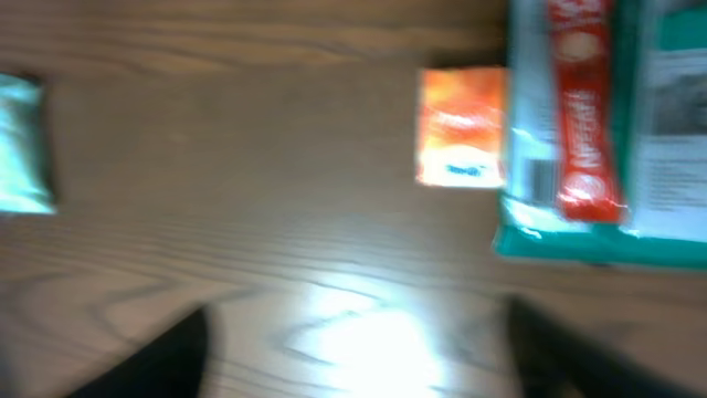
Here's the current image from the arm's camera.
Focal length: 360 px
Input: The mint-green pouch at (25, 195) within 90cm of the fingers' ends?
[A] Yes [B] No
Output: A
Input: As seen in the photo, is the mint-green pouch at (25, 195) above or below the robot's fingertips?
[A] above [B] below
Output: A
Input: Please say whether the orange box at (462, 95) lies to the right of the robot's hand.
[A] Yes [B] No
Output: A
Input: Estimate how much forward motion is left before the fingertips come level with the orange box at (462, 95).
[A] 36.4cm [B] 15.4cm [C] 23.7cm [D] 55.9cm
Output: B
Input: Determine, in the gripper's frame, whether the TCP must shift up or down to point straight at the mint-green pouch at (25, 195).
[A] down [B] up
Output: A
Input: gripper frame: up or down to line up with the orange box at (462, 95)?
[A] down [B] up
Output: B
